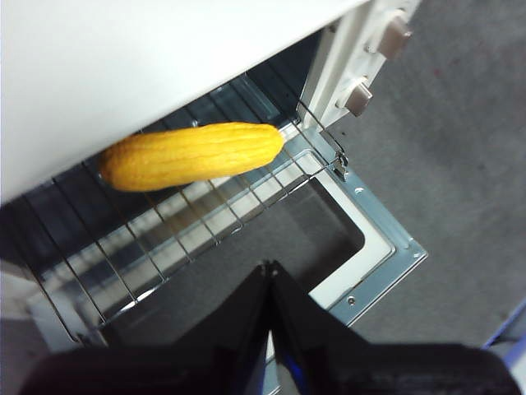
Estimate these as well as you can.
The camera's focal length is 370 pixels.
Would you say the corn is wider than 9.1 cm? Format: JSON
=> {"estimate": false}
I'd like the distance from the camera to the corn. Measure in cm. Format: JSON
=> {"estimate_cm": 25.6}
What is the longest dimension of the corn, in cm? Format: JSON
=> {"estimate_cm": 13.6}
